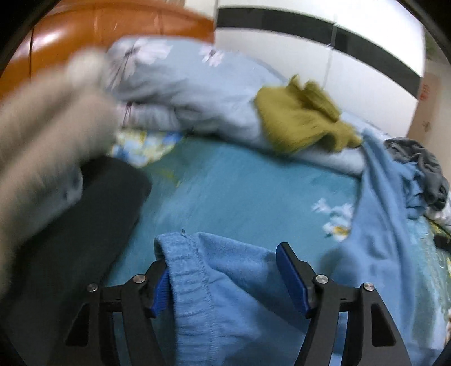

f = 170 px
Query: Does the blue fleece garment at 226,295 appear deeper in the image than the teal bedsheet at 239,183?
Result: no
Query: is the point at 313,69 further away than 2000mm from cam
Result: no
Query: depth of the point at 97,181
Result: 115mm
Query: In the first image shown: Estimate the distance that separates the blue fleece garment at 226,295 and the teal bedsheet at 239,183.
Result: 176mm
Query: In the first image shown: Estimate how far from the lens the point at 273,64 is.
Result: 1149mm
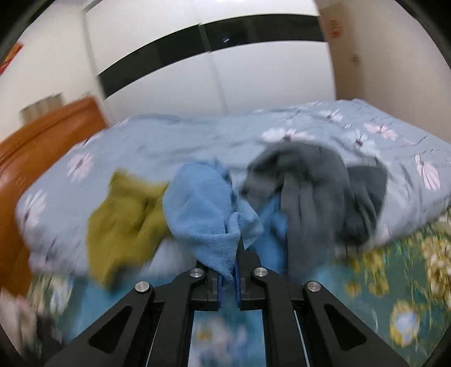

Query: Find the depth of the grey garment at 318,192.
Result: 208mm
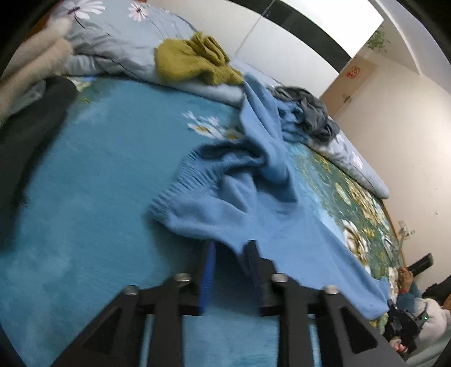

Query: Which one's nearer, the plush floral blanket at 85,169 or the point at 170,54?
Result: the plush floral blanket at 85,169
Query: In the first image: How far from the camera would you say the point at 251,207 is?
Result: 227mm
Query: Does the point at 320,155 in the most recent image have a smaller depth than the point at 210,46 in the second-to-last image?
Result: yes
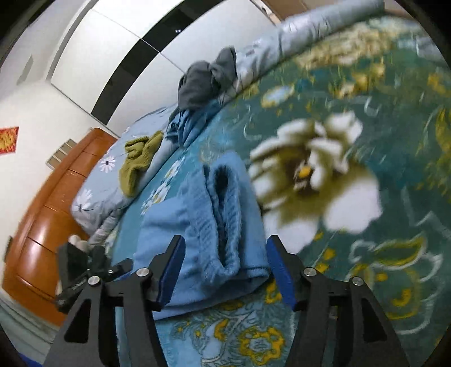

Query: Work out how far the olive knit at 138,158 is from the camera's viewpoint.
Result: 590mm
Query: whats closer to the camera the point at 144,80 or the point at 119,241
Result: the point at 119,241
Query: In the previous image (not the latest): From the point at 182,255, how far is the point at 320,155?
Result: 589mm
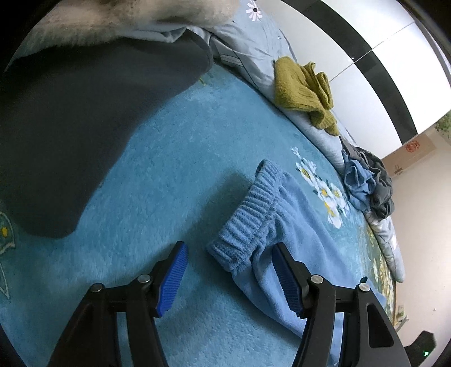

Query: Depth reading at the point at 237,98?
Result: 277mm
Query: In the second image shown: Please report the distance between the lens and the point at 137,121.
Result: 964mm
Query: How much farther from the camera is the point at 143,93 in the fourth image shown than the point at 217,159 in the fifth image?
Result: 1271mm
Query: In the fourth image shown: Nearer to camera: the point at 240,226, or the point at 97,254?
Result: the point at 240,226
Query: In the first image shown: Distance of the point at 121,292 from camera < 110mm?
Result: yes
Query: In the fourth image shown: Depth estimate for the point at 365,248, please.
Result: 77mm
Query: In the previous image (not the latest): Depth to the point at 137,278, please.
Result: 66mm
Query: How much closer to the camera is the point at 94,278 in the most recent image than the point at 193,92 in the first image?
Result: 250mm
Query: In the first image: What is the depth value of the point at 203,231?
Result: 191mm
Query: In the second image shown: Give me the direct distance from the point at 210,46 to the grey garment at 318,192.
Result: 1430mm
